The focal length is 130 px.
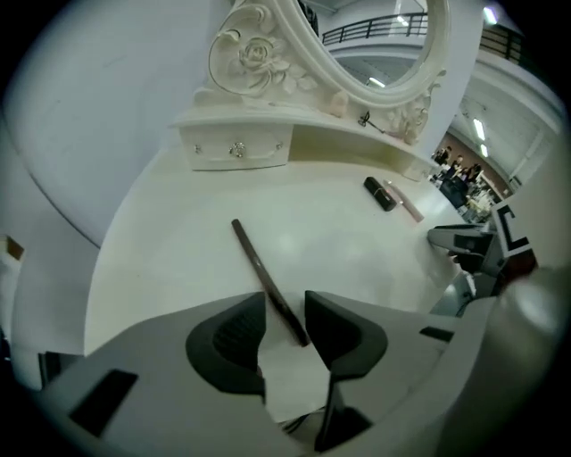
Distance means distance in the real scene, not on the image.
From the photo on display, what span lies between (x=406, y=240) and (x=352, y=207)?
0.348ft

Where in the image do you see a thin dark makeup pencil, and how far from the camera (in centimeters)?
(259, 263), 12.4 centimeters

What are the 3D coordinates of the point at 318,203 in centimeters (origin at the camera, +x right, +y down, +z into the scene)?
(4.9, -3.4, 19.0)

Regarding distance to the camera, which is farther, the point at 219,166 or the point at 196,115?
the point at 219,166

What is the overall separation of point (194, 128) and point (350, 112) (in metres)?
0.333

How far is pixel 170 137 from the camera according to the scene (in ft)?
0.773

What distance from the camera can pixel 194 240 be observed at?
13.3 centimetres

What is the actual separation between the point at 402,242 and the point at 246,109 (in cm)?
30.9

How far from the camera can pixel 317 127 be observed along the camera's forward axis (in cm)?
27.6

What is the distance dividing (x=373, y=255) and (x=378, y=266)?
15 mm

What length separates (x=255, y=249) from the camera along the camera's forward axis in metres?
0.137

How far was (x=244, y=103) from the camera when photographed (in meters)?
0.179

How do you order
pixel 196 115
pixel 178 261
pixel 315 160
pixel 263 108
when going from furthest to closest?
pixel 315 160
pixel 263 108
pixel 196 115
pixel 178 261

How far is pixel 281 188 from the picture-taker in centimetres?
19.7

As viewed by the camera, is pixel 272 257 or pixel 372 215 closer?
pixel 272 257

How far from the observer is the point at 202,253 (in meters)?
0.126

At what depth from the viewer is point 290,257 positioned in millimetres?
137

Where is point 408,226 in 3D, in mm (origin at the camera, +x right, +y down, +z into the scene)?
(224, 0, 195)
